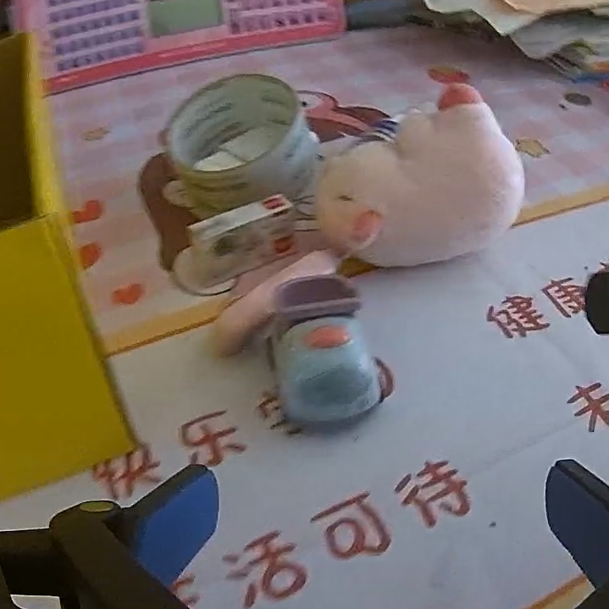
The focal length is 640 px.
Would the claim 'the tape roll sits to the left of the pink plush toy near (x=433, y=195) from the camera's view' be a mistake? No
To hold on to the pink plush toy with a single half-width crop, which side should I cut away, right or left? Left
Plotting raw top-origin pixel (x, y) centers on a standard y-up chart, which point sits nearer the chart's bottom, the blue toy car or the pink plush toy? The pink plush toy
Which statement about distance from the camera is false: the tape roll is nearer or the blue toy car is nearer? The tape roll is nearer
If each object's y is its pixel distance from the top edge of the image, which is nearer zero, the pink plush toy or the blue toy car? The pink plush toy
